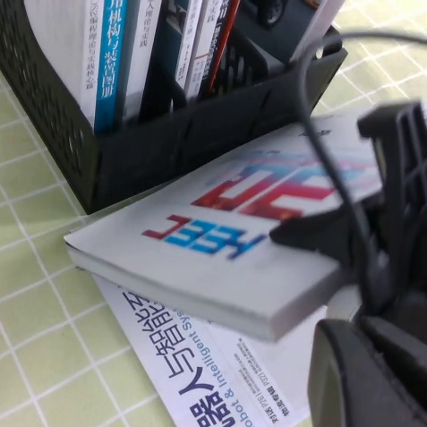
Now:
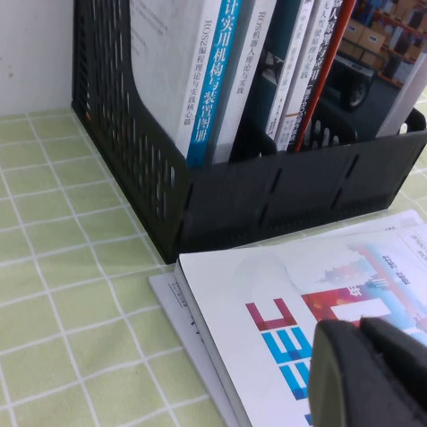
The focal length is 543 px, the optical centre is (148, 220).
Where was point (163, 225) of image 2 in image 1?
[79, 178]
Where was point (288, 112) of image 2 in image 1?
[197, 54]
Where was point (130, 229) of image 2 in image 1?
[48, 178]
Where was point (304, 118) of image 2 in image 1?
[216, 53]
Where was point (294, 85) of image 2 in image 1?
[201, 29]
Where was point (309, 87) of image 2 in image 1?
[218, 25]
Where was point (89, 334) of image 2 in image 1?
[16, 301]
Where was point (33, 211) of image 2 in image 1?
out of view
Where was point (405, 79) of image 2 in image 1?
[321, 0]
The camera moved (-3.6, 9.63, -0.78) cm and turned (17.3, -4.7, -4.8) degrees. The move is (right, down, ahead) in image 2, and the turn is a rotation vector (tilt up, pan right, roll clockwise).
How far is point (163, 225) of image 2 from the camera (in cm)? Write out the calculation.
Same point in image 1: (79, 178)
Lens distortion: small
Without the rotation = (79, 178) rotated by (-17.3, 4.7, 4.8) degrees = (120, 340)
Shift in y = 340 − 225 = 115 px
Pixels from centre = 340 − 220 = 120 px
Depth = (focal length × move down − pixels from centre × move ahead) ÷ shift = (543 × 9.63 − 120 × (-0.78)) ÷ 115 = (5229.09 − (-93.6)) ÷ 115 = 5322.69 ÷ 115 = 46.3 cm
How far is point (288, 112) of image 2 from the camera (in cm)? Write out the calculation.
Same point in image 1: (197, 54)
Lens distortion: small
Without the rotation = (197, 54) rotated by (-17.3, 4.7, 4.8) degrees = (246, 228)
Shift in y = 228 − 112 = 116 px
Pixels from centre = 228 − 220 = 8 px
Depth = (focal length × move down − pixels from centre × move ahead) ÷ shift = (543 × 9.63 − 8 × (-0.78)) ÷ 116 = (5229.09 − (-6.24)) ÷ 116 = 5235.33 ÷ 116 = 45.1 cm
